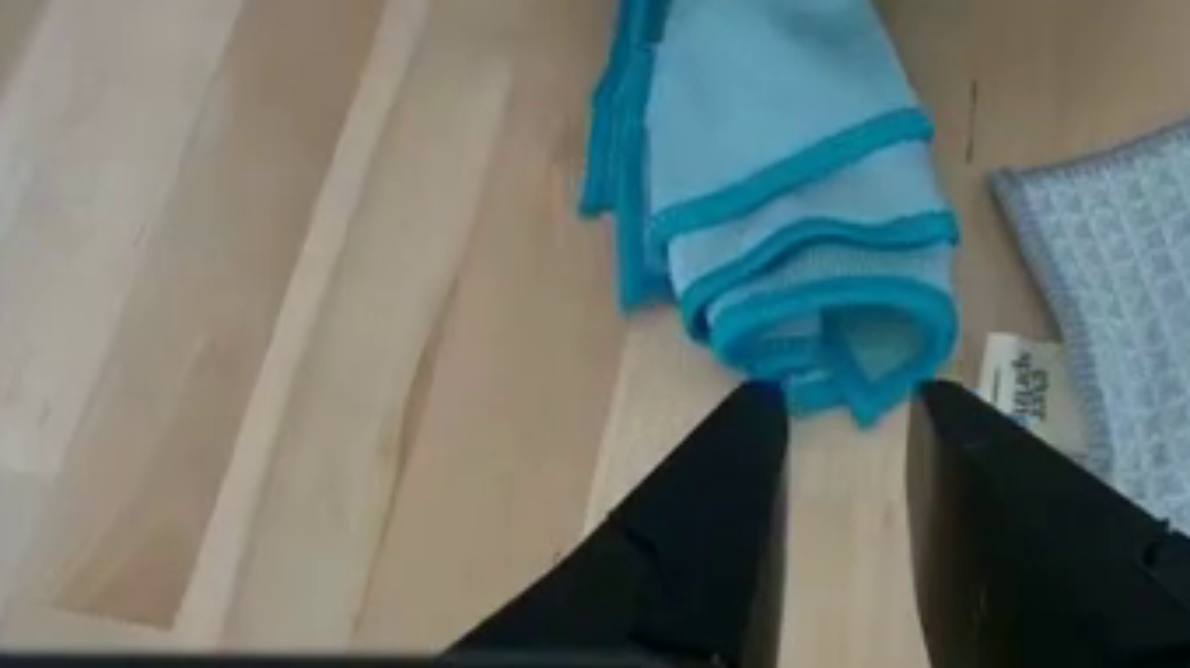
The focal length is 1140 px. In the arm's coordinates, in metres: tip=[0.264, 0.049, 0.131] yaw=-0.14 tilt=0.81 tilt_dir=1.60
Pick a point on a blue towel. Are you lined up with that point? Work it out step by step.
Blue towel: pixel (764, 187)
Spot straight below the gripper: (916, 622)
Gap right in the image ≈ -0.024 m
Gap up in the image ≈ 0.082 m
Image right, in the arm's axes = (cos(yaw), sin(yaw)) = (cos(-0.14), sin(-0.14)) = (0.990, -0.140)
Image up, in the arm's axes = (-sin(yaw), cos(yaw)) = (0.140, 0.990)
Move = gap right × image right + gap up × image up = -0.024 × (0.990, -0.140) + 0.082 × (0.140, 0.990) = (-0.012, 0.085) m
Target = tip + move = (0.264, 0.049) + (-0.012, 0.085) = (0.252, 0.134) m
Length of the move = √((-0.012)² + 0.085²) = 0.086 m
Lined up (within 0.02 m)? 0.086 ≥ 0.02, so no
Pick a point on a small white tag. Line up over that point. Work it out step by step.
Small white tag: pixel (1023, 361)
Spot straight below the gripper: (916, 622)
Gap right in the image ≈ 0.027 m
Gap up in the image ≈ 0.053 m
Image right, in the arm's axes = (cos(yaw), sin(yaw)) = (cos(-0.14), sin(-0.14)) = (0.990, -0.140)
Image up, in the arm's axes = (-sin(yaw), cos(yaw)) = (0.140, 0.990)
Move = gap right × image right + gap up × image up = 0.027 × (0.990, -0.140) + 0.053 × (0.140, 0.990) = (0.034, 0.049) m
Target = tip + move = (0.264, 0.049) + (0.034, 0.049) = (0.298, 0.098) m
Length of the move = √(0.034² + 0.049²) = 0.060 m
Already lined up (within 0.02 m)? 0.060 ≥ 0.02, so no
